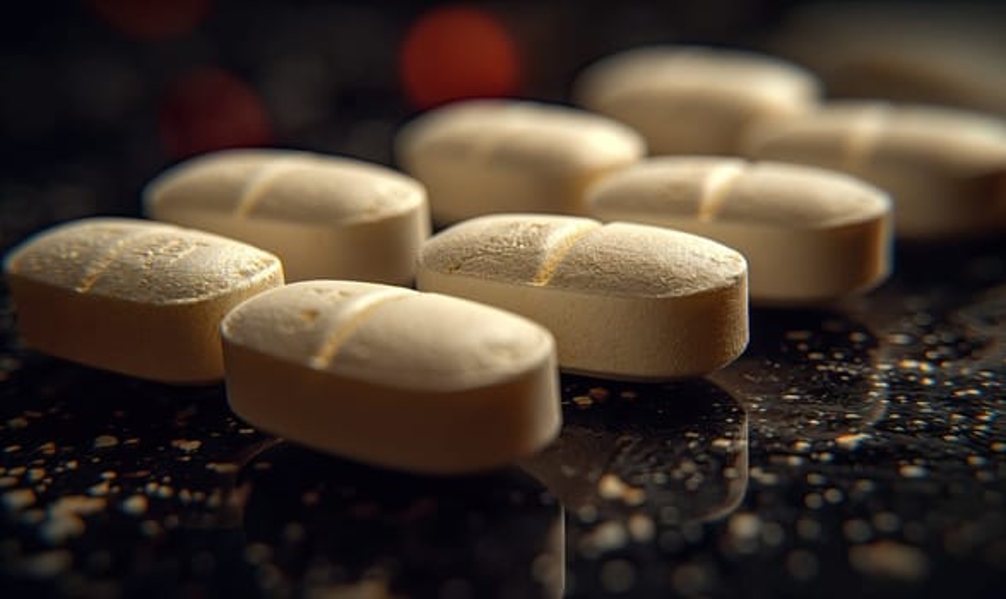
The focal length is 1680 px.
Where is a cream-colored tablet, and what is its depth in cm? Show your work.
Position in the image: (392, 377)
Edges: (224, 349), (556, 401)
Apparent size = sqrt((556 - 224)**2 + (401 - 349)**2) = 336 px
Actual size ~ 1.6 cm
Distance = focal length * actual size / apparent size = 1680 * 1.6 / 336 = 8.0 cm
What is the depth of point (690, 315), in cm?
8.7
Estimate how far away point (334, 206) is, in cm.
10.2
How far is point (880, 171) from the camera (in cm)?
11.5
